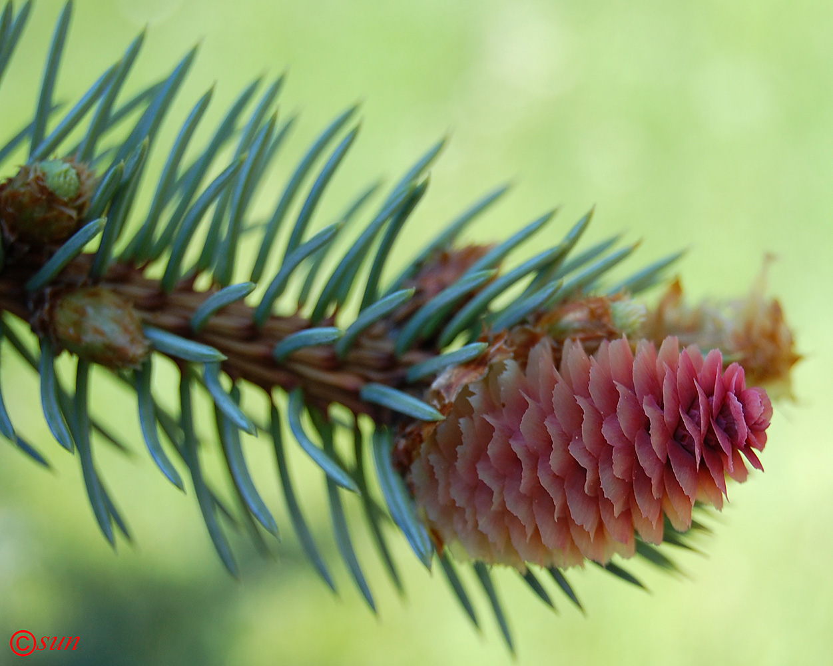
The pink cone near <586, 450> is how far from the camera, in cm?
about 10.5 centimeters
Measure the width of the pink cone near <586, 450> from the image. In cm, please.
about 2.2 centimeters
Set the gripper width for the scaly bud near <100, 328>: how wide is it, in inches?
about 0.3 inches
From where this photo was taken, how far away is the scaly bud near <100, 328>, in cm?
about 11.4 centimeters
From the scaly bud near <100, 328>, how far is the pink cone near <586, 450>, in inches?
about 2.1 inches
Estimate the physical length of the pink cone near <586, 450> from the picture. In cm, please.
about 3.7 centimeters
